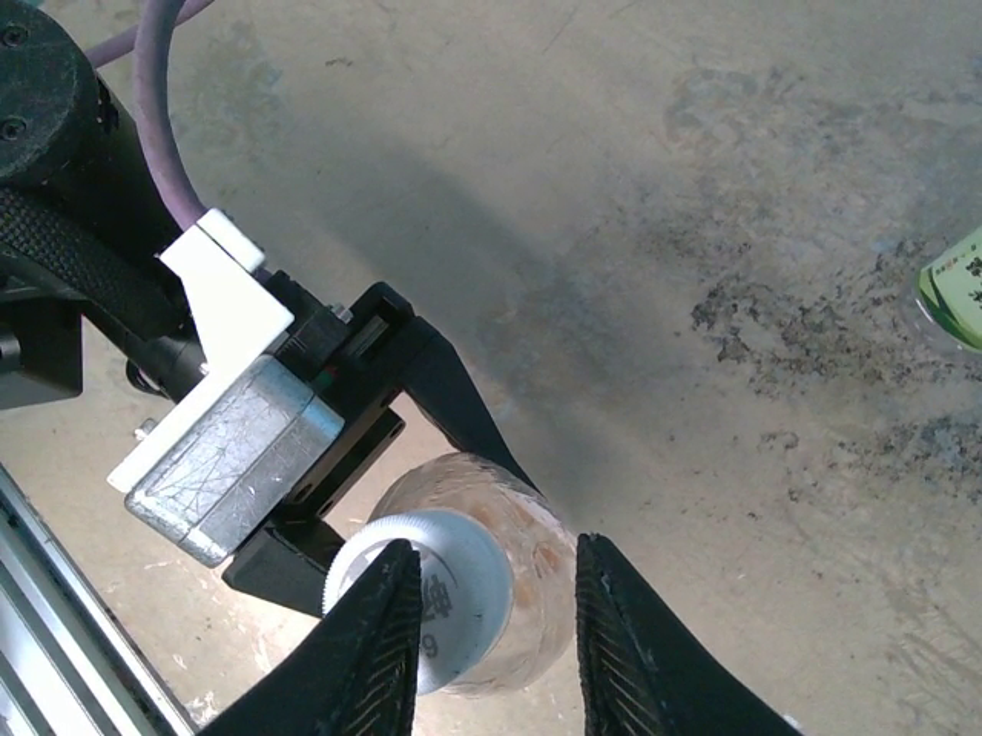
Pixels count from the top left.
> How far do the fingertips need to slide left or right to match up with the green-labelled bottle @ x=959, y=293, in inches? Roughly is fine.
9 in right.
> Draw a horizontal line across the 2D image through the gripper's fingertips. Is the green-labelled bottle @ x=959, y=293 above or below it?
Above.
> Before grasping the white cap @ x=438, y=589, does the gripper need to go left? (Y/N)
Y.
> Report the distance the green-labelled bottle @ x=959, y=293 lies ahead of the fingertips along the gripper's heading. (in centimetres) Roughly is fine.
22 cm.
